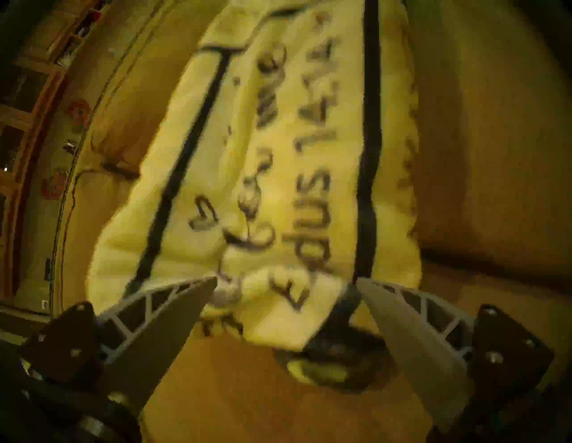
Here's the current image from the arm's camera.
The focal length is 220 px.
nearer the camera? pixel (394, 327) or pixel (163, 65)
pixel (394, 327)

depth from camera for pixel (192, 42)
approx. 449 mm

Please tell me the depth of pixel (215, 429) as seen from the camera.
approx. 231 mm

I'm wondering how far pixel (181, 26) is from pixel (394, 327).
approx. 709 mm

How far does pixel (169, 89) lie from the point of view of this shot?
approx. 451 mm

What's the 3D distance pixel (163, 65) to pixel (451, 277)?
approx. 655 mm

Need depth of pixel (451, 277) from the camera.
approx. 162 mm

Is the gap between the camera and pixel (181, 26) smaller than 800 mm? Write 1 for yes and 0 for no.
1

